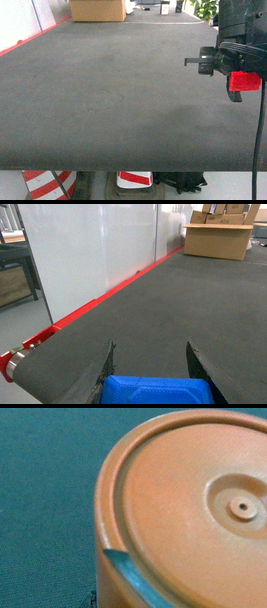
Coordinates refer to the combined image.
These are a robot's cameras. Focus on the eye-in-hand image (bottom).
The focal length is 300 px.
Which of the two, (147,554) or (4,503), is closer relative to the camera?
(147,554)

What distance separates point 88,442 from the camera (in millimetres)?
361

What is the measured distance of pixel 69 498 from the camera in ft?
0.954

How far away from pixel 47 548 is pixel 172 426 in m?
0.203

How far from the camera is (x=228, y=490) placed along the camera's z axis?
62mm

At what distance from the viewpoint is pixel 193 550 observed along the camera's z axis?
0.056m

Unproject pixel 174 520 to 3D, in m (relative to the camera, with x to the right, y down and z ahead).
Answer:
(0.008, 0.002, 0.057)

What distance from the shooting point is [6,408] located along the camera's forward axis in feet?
1.283

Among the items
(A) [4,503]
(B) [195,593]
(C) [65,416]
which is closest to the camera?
(B) [195,593]

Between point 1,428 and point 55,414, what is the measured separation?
0.074 metres

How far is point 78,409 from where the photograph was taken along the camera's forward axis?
0.414 m

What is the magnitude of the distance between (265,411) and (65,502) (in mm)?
390

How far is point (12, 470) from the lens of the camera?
30.7 centimetres

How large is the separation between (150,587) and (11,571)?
0.203m

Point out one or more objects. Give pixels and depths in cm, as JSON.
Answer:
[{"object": "orange cap", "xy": [219, 550], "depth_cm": 5.7}]

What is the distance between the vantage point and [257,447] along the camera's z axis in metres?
0.066

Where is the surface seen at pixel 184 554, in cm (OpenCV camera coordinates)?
(1.0, 0.9, 5.5)

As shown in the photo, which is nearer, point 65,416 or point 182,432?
point 182,432
